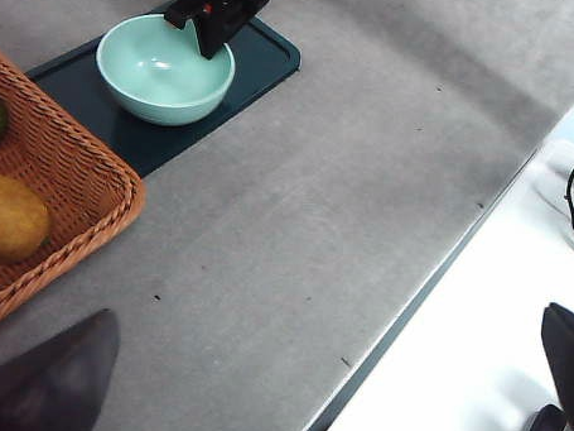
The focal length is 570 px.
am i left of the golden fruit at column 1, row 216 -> Nope.
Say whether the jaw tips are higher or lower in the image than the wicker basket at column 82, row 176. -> Lower.
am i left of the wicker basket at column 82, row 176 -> Nope.
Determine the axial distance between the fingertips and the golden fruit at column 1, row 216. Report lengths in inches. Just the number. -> 10.8
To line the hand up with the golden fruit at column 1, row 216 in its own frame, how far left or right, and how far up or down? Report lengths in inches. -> 9.4 to the left; 3.8 down
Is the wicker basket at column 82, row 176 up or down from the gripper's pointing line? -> down
